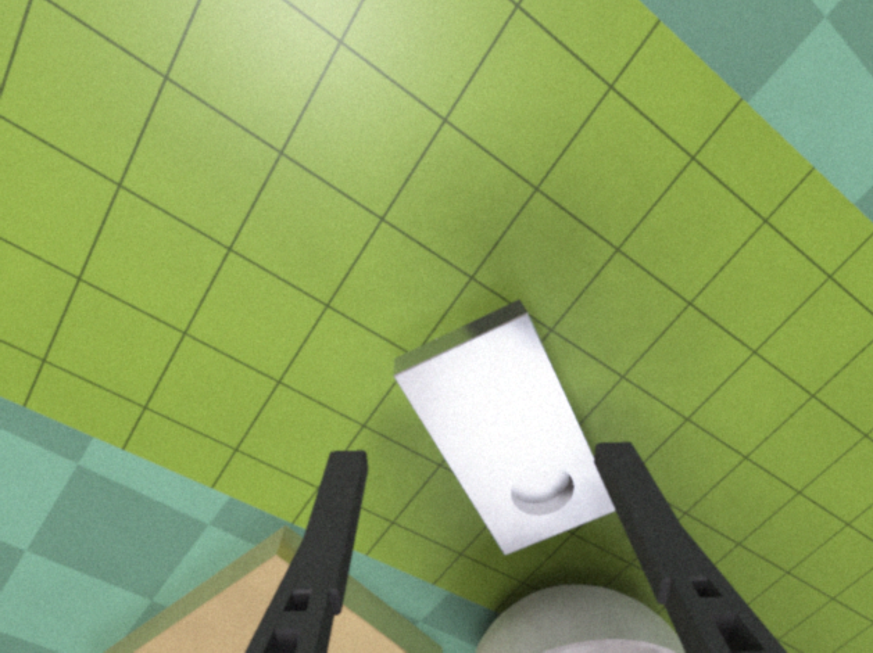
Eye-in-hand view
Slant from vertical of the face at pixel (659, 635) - 3 degrees
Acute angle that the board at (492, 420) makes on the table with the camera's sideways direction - 63 degrees
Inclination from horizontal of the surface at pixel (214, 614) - 0 degrees
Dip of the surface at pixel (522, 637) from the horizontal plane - 84 degrees
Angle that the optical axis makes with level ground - 67 degrees
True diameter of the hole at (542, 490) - 1.0 inches
